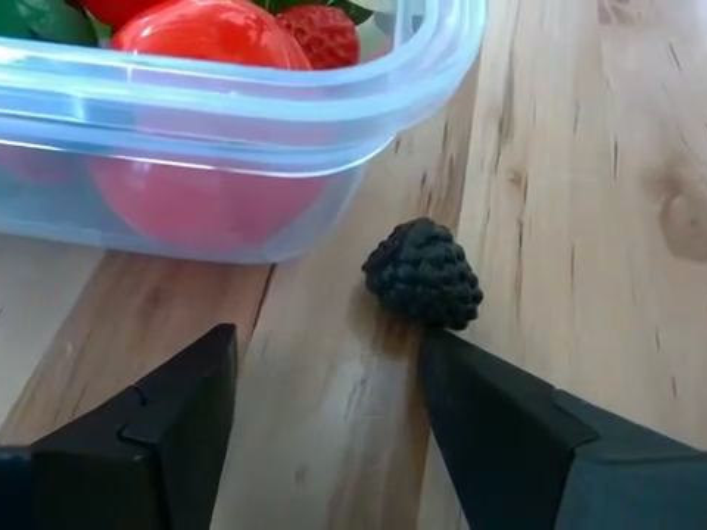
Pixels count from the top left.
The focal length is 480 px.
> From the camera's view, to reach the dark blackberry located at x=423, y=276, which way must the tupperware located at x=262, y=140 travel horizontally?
Right.
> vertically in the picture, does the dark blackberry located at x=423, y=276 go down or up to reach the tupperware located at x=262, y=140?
Up.
